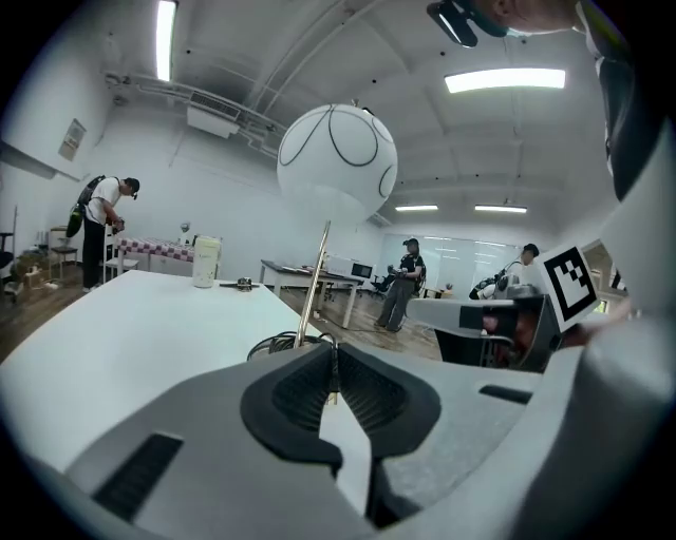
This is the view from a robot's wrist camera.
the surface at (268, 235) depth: 3.4 meters.
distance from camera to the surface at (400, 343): 2.1 meters.
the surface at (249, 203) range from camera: 2.9 meters.
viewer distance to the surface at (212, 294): 0.5 meters.
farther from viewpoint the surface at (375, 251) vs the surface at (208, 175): The surface at (375, 251).
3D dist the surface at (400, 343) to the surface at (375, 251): 4.5 meters.
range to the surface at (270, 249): 3.5 meters.
